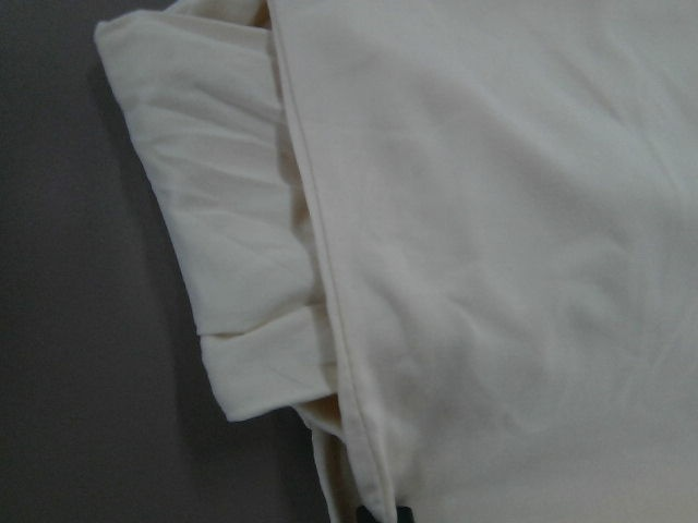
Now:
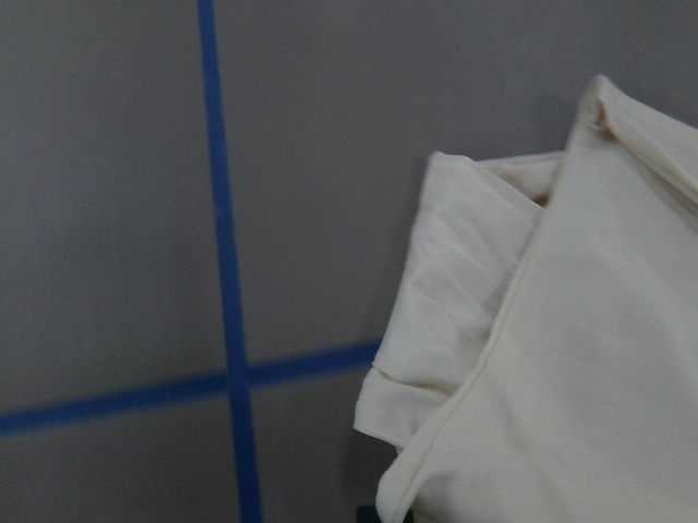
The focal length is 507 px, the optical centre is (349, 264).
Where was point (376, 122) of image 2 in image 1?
out of view
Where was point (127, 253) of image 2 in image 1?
out of view
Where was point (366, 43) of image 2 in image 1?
out of view
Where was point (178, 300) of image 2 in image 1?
out of view
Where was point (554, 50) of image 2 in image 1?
out of view
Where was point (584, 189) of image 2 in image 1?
out of view
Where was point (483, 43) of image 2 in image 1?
out of view
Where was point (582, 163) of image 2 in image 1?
out of view
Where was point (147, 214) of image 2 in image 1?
out of view
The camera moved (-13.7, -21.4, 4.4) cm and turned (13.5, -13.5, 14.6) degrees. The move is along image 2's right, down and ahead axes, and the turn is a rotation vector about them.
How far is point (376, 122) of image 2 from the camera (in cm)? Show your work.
In image 1: out of view, so can't triangulate
Estimated depth ≈ 27.4 cm
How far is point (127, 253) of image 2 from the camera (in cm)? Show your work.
In image 1: out of view, so can't triangulate
Estimated depth ≈ 27.5 cm
